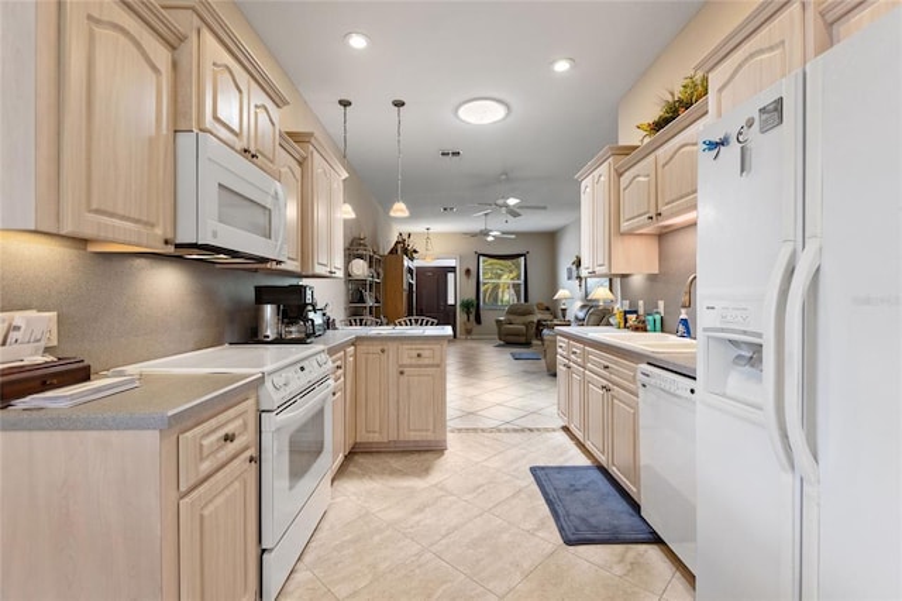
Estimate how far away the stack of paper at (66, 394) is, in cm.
113.1
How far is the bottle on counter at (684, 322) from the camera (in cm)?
271.9
